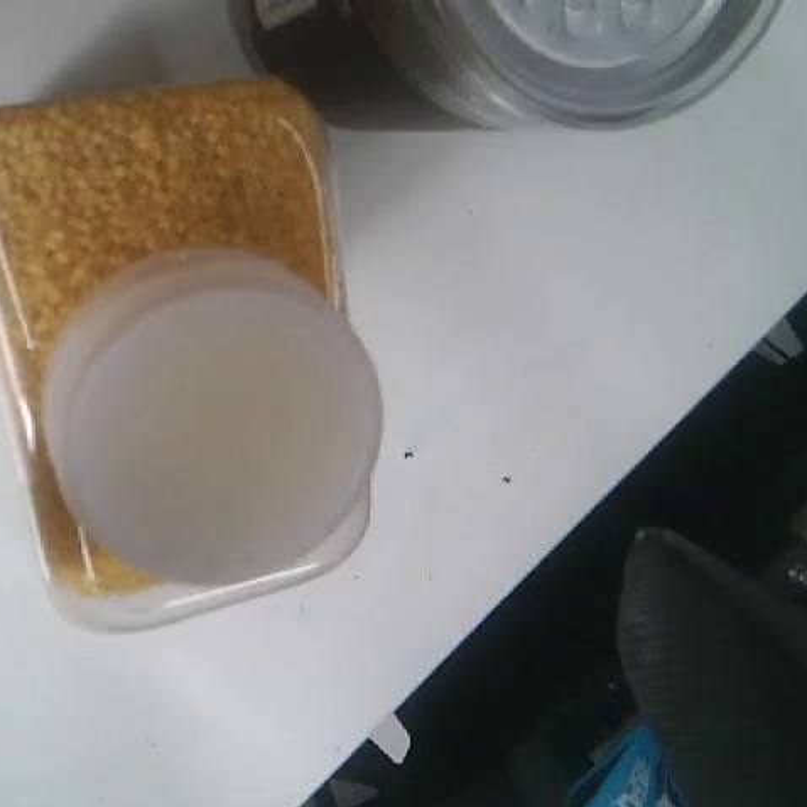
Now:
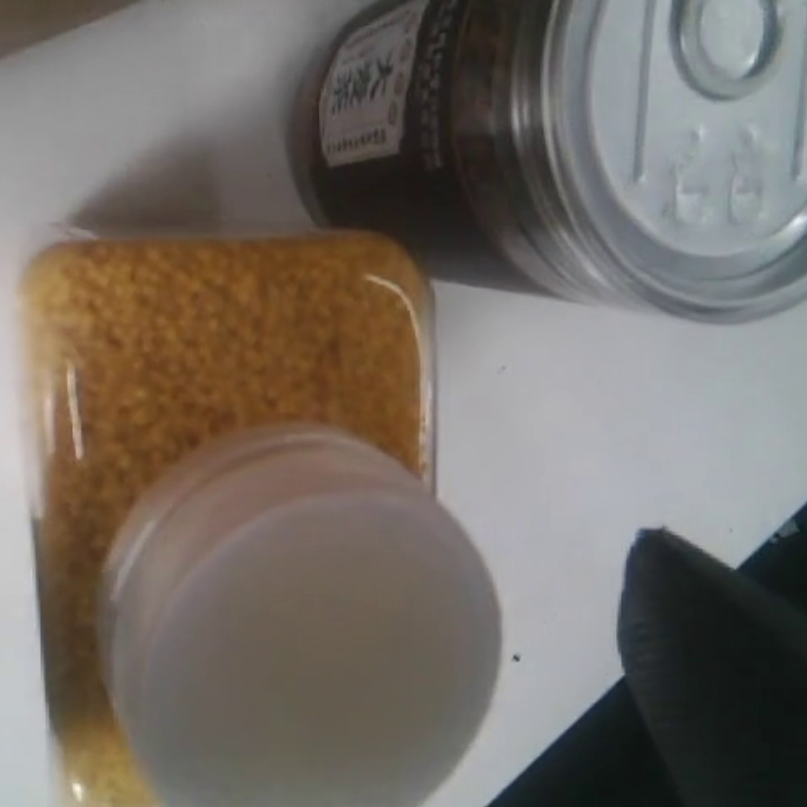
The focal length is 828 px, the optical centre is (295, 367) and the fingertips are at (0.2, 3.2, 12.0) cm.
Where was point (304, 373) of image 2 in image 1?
[211, 208]
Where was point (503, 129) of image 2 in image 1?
out of view
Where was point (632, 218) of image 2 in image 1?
[524, 41]
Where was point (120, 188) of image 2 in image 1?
[71, 67]
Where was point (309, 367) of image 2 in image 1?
[215, 202]
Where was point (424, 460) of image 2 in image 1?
[335, 279]
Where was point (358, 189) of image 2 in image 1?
[287, 46]
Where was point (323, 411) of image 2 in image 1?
[231, 239]
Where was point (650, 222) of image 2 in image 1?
[543, 42]
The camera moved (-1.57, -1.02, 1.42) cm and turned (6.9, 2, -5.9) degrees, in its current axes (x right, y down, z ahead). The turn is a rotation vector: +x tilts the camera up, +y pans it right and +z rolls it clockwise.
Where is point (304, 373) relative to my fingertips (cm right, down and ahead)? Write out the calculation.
Same point in image 1: (211, 208)
Lens distortion: small
Without the rotation = (211, 208) rotated by (-6.9, -2, 5.9) degrees = (195, 300)
Disparity in x = 195 - 304 = -109 px
Pixels from centre = 195 - 295 = -100 px
Depth = (focal length × move right - pixels from centre × move ahead) / disparity = (828 × (-1.57) - (-100) × 1.42) / (-109) = (-1299.96 - (-142)) / (-109) = -1157.96 / (-109) = 10.6 cm
Right of the camera = (x - centre x) × depth / focal length = (304 - 295) × 10.6 / 828 = 0.1 cm
Down from the camera = (y - centre y) × depth / focal length = (373 - 367) × 10.6 / 828 = 0.1 cm
Offset = (right, down, depth) - fingertips = (0.1, 0.1, 10.6) - (0.2, 3.2, 12.0) = (-0.1, -3.1, -1.4) cm
If I closed now, would that point be between the fingertips? no
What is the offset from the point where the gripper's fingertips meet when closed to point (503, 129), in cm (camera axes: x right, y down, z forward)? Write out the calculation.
Same point in image 1: out of view, so can't triangulate
Depth ≈ 13.3 cm
Right of the camera = (x - centre x) × depth / focal length = (503 - 295) × 13.3 / 828 = 3.3 cm
Down from the camera = (y - centre y) × depth / focal length = (129 - 367) × 13.3 / 828 = -3.8 cm
Offset = (right, down, depth) - fingertips = (3.3, -3.8, 13.3) - (0.2, 3.2, 12.0) = (3.1, -7.0, 1.3) cm
If I closed now, would that point be between the fingertips? no
